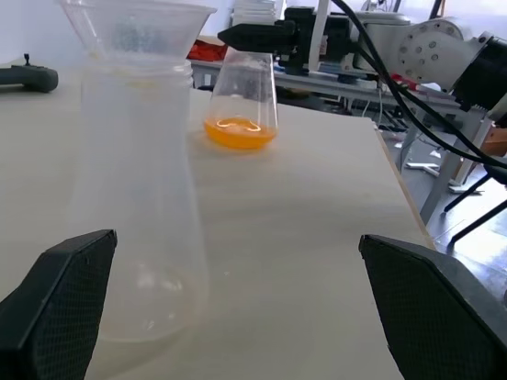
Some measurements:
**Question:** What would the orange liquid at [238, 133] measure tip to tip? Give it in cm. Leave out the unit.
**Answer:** 9.1

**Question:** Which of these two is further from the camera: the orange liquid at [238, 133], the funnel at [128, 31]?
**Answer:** orange liquid

